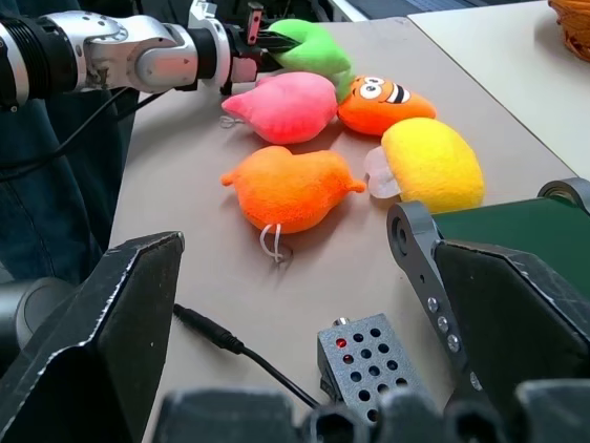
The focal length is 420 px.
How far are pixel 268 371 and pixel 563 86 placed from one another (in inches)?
18.85

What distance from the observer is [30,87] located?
12.07 inches

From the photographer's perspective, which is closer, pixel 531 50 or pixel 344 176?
pixel 344 176

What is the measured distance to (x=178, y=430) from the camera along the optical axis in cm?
4.5

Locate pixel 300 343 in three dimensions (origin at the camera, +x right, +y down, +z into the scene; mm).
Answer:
(3, 73, 247)

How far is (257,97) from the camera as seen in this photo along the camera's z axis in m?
0.368

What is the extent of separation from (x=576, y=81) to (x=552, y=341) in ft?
1.799

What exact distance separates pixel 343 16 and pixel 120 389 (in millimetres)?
1046

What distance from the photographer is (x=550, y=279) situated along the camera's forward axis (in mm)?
71

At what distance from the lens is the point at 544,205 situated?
246mm

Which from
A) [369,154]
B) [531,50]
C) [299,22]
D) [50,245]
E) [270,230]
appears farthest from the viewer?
[50,245]

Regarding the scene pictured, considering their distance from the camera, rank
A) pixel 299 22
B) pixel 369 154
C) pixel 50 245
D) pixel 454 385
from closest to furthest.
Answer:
pixel 454 385 → pixel 369 154 → pixel 299 22 → pixel 50 245

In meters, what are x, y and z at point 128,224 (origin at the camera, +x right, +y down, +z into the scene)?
(-0.131, 0.002, 0.322)

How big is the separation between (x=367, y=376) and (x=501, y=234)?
0.345 ft

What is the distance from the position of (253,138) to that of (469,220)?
0.776 feet

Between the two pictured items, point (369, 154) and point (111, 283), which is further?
point (369, 154)

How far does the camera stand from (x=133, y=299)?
6.8 cm

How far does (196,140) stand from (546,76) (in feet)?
1.376

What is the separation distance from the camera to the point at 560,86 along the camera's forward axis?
486mm

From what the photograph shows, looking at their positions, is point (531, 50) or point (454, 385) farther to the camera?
point (531, 50)

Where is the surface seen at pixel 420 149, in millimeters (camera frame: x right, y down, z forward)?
(94, -54, 316)

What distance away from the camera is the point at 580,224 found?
232 mm

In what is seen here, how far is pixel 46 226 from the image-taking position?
2.178ft
